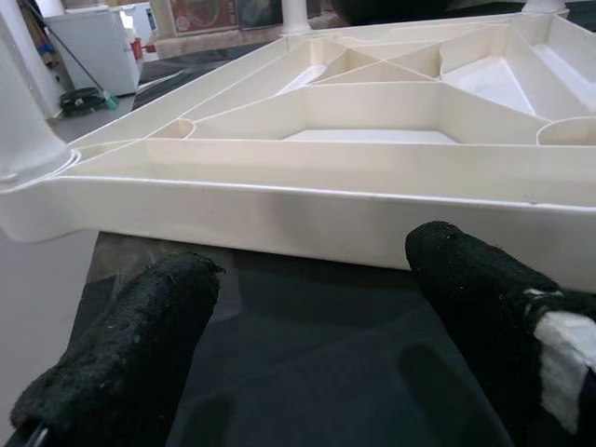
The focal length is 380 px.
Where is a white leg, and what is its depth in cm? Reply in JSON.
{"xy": [292, 25], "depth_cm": 56.9}
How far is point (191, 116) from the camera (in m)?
0.274
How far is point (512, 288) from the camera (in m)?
0.066
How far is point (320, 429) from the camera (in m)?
0.108
